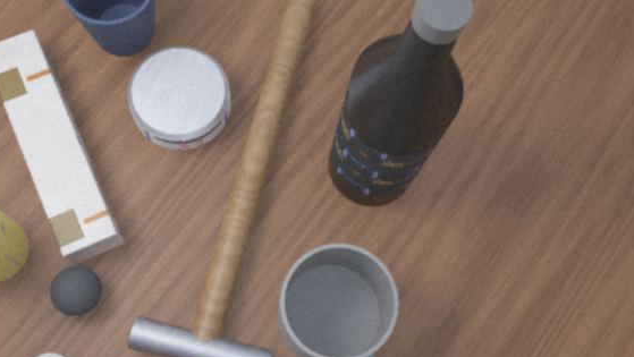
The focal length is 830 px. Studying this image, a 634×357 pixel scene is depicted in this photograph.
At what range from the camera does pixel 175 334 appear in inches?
25.56

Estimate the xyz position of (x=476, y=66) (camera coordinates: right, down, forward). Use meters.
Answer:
(0.147, -0.103, 0.756)

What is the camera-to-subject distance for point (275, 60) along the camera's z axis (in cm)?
71.9

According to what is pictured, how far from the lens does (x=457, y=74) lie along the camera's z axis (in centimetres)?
52.7

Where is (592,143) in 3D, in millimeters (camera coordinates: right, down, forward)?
(250, -32, 743)

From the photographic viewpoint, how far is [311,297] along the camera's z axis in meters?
0.685

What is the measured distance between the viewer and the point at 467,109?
0.744 meters

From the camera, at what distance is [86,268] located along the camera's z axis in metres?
0.658

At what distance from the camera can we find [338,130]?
0.626 metres

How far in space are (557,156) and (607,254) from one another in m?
0.096

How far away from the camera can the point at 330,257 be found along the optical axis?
0.659 metres

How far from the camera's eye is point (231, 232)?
674 millimetres

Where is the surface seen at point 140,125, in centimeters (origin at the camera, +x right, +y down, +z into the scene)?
(-14.7, -4.4, 68.9)
